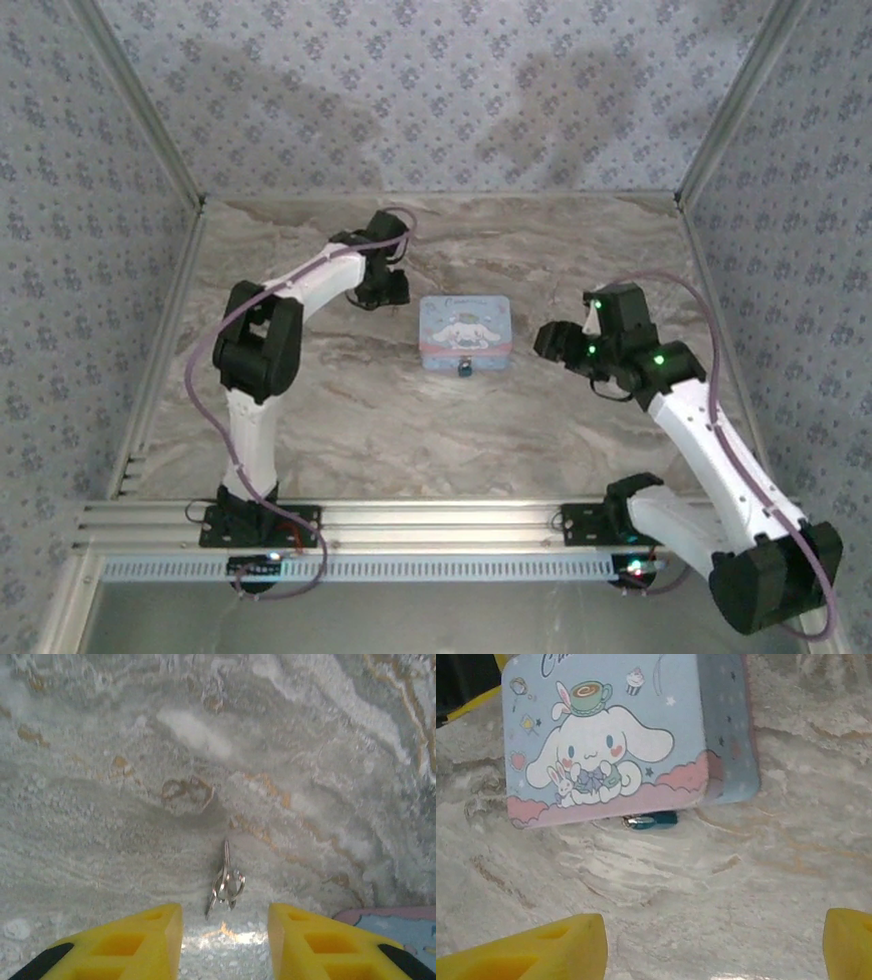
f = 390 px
how far forward must the claw go to be level with the padlock at x=652, y=820
Roughly is fine. Don't use digits.
seventeen centimetres
to reach the padlock at x=652, y=820 do the jaws go right? True or false?
false
